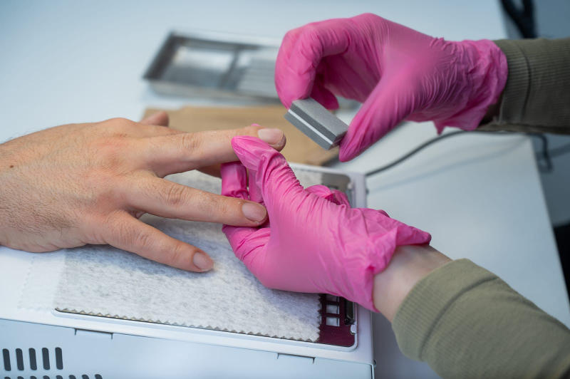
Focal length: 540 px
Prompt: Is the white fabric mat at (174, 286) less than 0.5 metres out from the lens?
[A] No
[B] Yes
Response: [B] Yes

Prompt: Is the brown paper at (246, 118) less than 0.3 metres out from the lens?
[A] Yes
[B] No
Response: [B] No

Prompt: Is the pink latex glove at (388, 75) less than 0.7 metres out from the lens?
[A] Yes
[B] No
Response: [A] Yes

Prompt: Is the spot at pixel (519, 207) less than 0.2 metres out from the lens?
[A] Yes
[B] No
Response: [B] No

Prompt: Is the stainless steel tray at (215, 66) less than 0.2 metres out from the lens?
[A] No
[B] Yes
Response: [A] No

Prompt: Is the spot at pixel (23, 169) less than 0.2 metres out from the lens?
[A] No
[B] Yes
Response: [A] No

